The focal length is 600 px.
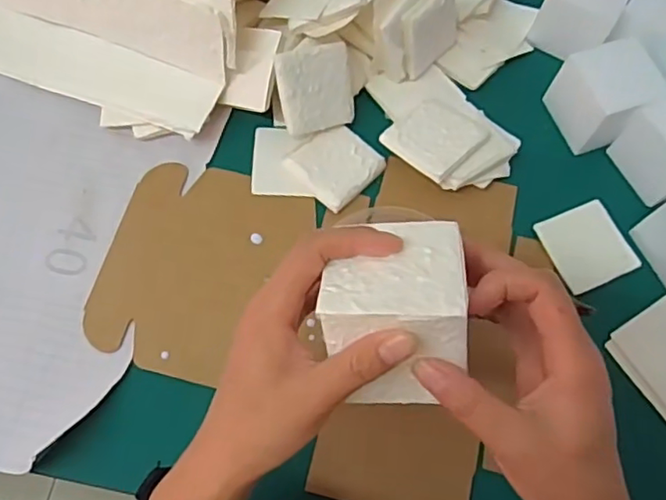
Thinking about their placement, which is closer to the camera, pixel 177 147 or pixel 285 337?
pixel 285 337

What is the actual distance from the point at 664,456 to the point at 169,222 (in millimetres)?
432

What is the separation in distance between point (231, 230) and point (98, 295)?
11.7 cm

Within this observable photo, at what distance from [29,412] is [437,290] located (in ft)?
1.09

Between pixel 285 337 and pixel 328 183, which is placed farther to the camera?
pixel 328 183

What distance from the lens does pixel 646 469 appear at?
462 mm

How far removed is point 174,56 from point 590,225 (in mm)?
389

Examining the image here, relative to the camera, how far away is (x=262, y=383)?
0.933 feet

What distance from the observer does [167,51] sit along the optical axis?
1.730 ft

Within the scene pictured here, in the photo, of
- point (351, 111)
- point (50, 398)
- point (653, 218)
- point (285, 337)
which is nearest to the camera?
point (285, 337)

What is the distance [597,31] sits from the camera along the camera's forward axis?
0.54 metres

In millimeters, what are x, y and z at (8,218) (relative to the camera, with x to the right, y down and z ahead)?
(-270, -26, 501)

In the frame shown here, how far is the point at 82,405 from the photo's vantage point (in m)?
0.44

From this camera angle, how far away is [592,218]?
0.51 metres

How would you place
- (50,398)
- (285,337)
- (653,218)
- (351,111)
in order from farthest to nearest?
(351,111) > (653,218) > (50,398) > (285,337)

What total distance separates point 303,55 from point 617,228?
305 mm

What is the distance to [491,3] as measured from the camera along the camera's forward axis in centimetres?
56.8

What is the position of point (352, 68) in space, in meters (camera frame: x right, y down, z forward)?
(0.018, -0.163, 0.539)

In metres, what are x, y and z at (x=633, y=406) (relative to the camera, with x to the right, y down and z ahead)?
(0.235, 0.123, 0.470)

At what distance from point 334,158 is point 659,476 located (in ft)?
1.18

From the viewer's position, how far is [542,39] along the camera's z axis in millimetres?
571

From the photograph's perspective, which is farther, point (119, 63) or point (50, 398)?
point (119, 63)

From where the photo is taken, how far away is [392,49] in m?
0.51
